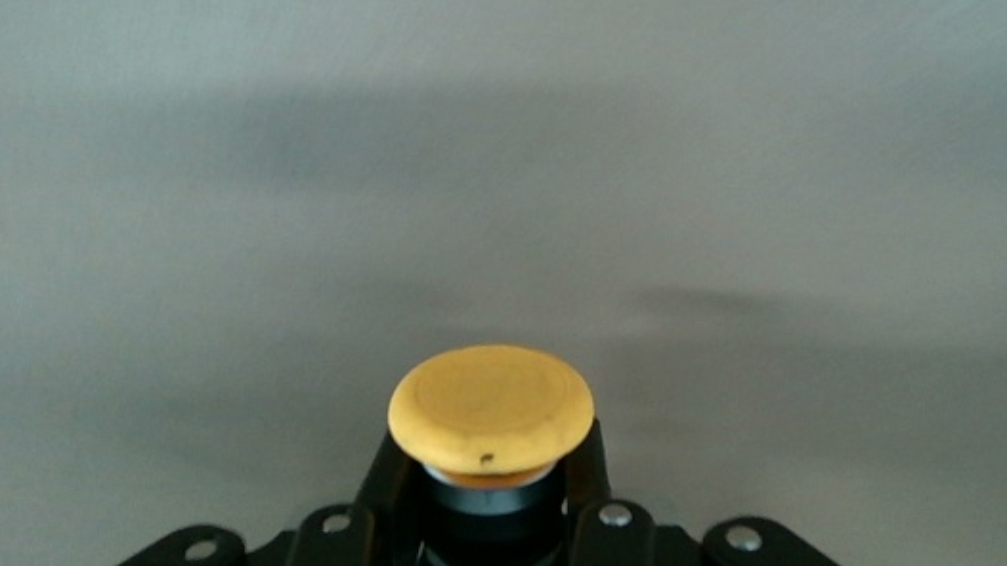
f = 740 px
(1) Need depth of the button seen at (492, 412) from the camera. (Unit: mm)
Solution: 144 mm
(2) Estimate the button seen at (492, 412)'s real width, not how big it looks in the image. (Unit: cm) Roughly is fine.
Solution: 4 cm
